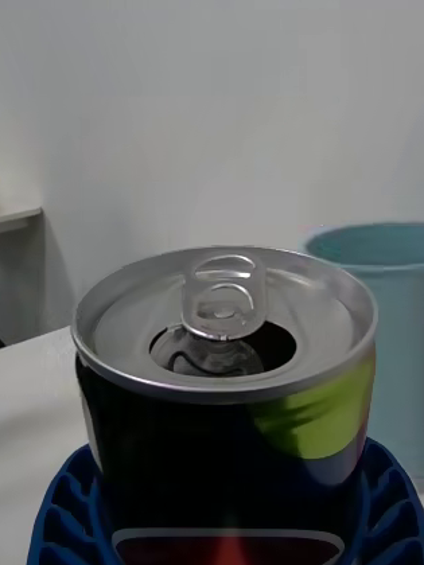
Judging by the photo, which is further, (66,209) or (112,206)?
(66,209)

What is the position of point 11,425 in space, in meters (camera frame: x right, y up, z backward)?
(-0.253, -0.181, -0.677)

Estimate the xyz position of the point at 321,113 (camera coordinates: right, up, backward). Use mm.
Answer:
(132, 205, -632)

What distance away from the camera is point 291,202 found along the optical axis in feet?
2.36

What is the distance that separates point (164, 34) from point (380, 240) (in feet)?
1.78

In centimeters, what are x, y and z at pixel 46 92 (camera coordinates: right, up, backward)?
(-42.6, 49.2, -135.9)

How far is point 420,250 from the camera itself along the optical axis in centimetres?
53.4

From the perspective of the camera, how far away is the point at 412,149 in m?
0.54

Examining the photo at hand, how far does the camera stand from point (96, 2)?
3.360 feet

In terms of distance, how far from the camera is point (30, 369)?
2.710 feet

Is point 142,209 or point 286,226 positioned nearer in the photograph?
point 286,226

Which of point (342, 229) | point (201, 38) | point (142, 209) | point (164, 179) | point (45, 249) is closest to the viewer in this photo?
point (342, 229)

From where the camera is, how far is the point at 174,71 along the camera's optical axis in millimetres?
865

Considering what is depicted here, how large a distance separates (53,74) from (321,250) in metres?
1.03

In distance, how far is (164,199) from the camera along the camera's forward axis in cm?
100.1

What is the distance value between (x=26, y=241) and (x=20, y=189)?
0.678 ft

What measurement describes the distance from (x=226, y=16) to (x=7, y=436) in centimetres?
62.5

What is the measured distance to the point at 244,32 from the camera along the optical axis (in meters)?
0.71

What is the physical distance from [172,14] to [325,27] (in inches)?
12.99

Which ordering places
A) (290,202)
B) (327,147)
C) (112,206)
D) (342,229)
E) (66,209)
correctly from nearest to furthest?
(342,229)
(327,147)
(290,202)
(112,206)
(66,209)

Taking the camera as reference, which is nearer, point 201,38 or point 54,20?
point 201,38

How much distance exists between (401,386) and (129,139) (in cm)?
78.3

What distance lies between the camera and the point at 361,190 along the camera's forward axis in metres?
0.61
